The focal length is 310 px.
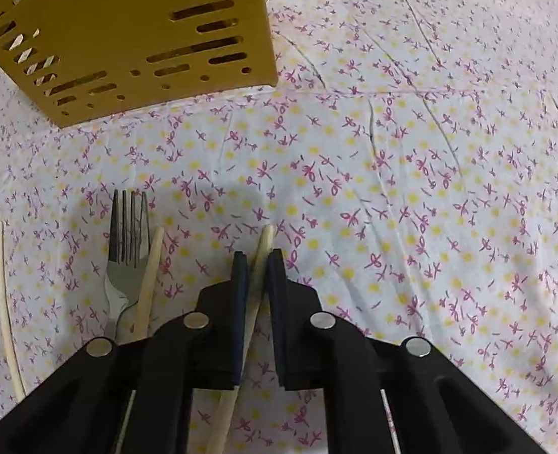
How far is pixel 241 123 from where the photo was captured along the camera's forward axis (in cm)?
14.6

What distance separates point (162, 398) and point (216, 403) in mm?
69

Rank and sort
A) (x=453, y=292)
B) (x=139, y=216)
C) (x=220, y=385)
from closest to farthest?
(x=220, y=385)
(x=453, y=292)
(x=139, y=216)

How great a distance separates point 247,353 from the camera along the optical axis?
4.55 inches

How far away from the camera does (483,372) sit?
3.97 inches

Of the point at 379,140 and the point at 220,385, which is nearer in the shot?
the point at 220,385

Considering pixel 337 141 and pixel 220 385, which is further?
pixel 337 141

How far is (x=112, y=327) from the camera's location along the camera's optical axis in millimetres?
121

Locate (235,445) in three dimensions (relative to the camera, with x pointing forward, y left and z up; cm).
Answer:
(10.4, 1.5, -9.1)

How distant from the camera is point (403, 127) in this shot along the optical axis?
0.137 metres

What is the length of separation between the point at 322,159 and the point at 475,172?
0.249 feet

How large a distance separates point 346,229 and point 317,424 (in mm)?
81

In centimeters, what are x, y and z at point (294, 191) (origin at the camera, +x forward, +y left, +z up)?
(13.3, -0.7, 1.5)

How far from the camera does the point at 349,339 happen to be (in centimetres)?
7.3

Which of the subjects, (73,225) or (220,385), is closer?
(220,385)

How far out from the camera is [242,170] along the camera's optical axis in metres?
0.138

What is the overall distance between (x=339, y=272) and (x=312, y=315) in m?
0.042

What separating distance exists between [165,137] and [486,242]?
16.5cm

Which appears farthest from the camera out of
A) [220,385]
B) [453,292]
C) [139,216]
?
[139,216]

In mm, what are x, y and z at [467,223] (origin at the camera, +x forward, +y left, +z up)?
(121, -84, -1)

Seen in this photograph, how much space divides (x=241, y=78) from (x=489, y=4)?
224 millimetres

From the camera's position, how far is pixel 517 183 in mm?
122

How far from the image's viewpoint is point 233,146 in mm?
143
